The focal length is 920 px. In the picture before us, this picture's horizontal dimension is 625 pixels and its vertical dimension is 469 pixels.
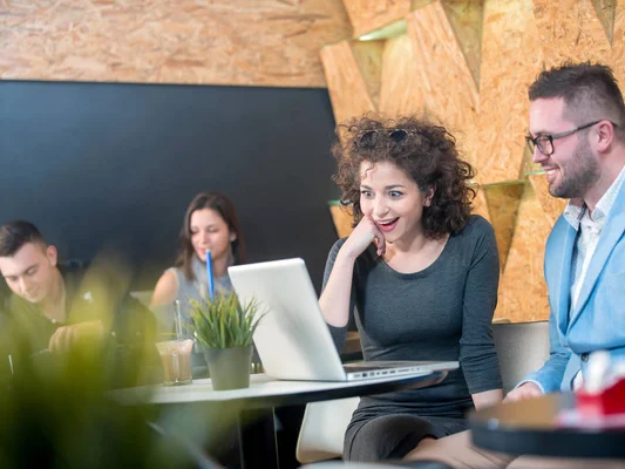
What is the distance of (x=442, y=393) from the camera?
2420 mm

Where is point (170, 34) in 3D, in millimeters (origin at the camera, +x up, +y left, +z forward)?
(1091, 774, 5045)

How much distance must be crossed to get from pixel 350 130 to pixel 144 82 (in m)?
2.46

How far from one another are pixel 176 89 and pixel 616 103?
325 centimetres

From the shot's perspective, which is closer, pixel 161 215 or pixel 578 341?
pixel 578 341

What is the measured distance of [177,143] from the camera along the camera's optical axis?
16.6 feet

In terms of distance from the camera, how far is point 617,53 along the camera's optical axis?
332cm

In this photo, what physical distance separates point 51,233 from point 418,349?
280 cm

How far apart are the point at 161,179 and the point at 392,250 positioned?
8.69 ft

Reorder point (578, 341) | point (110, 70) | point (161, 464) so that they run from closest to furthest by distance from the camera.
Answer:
1. point (161, 464)
2. point (578, 341)
3. point (110, 70)

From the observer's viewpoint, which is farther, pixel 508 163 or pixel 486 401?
pixel 508 163

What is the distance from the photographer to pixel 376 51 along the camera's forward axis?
17.3 ft

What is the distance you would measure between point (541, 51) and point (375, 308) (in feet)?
5.82

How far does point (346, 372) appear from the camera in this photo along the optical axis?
1.99 metres

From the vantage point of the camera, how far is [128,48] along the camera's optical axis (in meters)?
4.94

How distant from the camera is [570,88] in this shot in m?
2.20

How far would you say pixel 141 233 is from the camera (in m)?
4.96

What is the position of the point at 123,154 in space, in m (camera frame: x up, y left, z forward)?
(0.43, 1.00, 4.91)

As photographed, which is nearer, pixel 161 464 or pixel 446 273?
pixel 161 464

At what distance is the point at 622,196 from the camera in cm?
205

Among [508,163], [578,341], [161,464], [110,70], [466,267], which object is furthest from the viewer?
[110,70]

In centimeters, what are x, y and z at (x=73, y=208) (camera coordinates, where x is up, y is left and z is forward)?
(14, 123, 478)

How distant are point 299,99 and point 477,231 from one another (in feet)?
9.86
